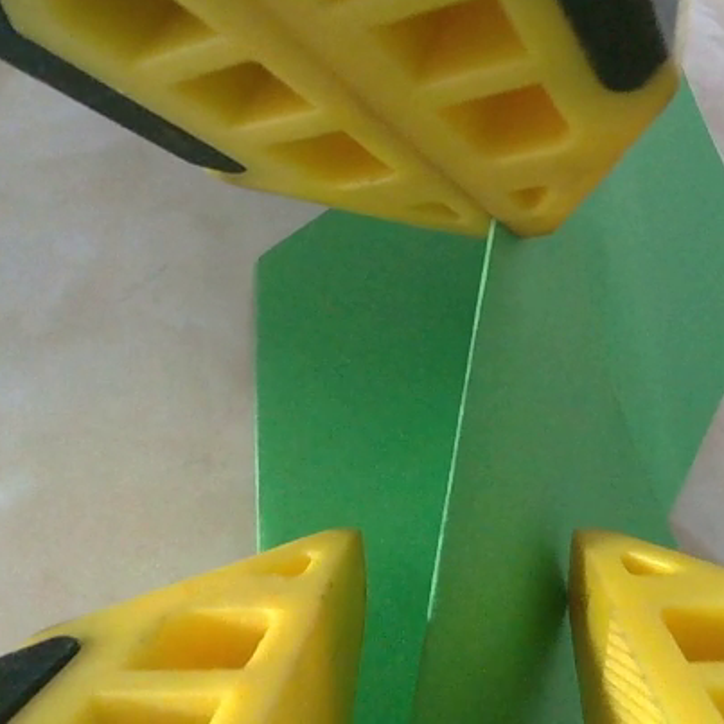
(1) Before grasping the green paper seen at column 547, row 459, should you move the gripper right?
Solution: Yes
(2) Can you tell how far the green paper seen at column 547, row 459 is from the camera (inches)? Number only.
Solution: 3.8
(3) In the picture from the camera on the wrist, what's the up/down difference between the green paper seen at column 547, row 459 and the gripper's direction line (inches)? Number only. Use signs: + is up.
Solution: +0.4
